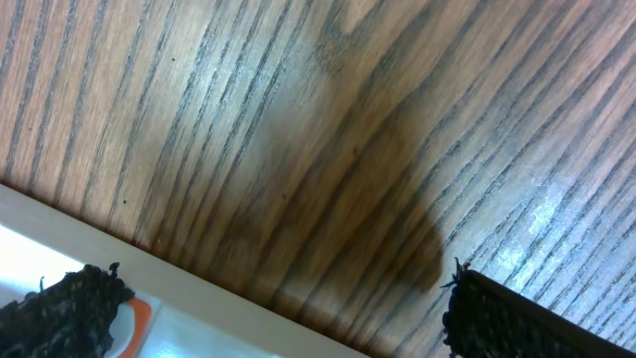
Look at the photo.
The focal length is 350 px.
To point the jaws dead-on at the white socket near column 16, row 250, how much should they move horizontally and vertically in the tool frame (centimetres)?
7.9 left / 0.5 up
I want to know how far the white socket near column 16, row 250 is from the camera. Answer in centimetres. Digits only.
10.2
